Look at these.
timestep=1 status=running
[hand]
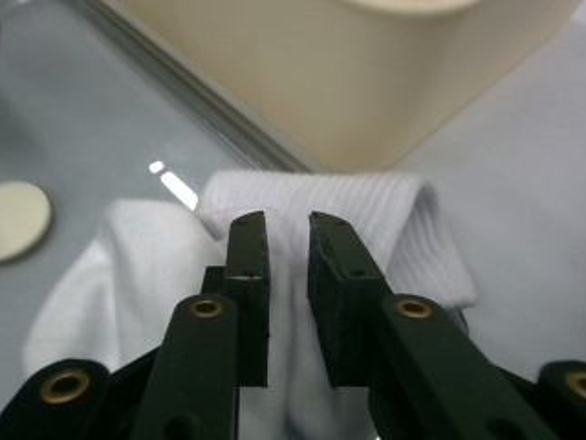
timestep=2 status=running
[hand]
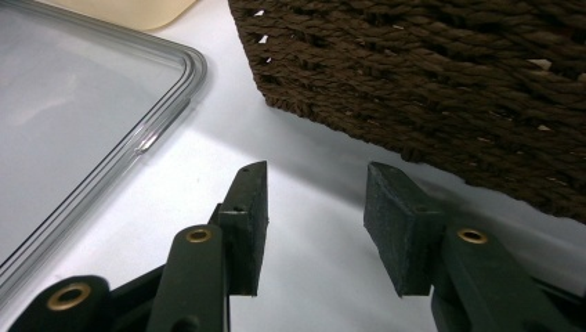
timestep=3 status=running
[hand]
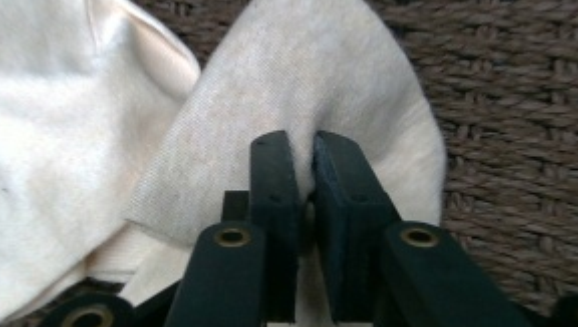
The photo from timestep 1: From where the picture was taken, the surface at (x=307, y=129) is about 0.154 m away.
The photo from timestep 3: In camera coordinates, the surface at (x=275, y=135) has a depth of 0.095 m.
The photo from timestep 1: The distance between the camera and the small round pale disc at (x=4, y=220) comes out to 0.139 m.
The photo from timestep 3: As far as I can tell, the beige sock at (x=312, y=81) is 0.096 m from the camera.
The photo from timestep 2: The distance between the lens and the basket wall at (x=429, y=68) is 0.098 m.
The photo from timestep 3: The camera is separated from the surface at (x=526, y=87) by 0.136 m.
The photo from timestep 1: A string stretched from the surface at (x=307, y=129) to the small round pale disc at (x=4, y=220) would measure 0.120 m.
